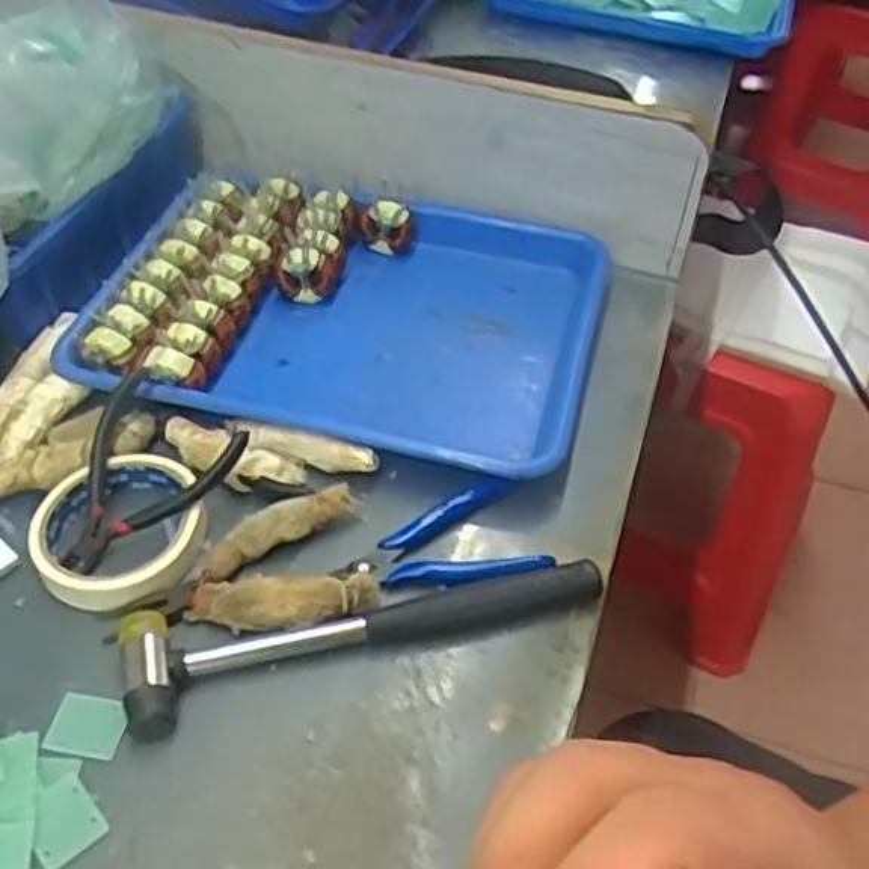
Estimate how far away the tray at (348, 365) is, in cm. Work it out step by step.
Edge pixels: (98, 292), (584, 397)
Physical size parallel to the image plane ≈ 34.1 cm
Size in pixels = √((584 - 98)² + (397 - 292)²) = 497 px
Focal length ≈ 920 px
Distance = focal length · physical size / size in pixels = 920 · 34.1 / 497 = 63.1 cm
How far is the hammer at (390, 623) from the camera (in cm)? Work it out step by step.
Edge pixels: (123, 709), (590, 561)
Physical size parallel to the image plane ≈ 25.0 cm
Size in pixels = √((590 - 123)² + (709 - 561)²) = 490 px
Distance = focal length · physical size / size in pixels = 920 · 25.0 / 490 = 46.9 cm
